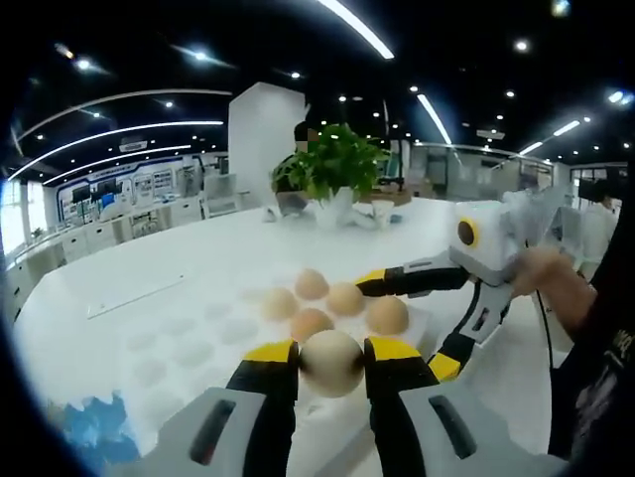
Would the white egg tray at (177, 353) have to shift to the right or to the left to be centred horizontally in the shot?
right
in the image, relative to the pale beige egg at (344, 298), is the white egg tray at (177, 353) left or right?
left
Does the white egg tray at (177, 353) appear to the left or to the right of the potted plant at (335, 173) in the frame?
left
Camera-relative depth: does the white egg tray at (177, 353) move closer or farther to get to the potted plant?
farther
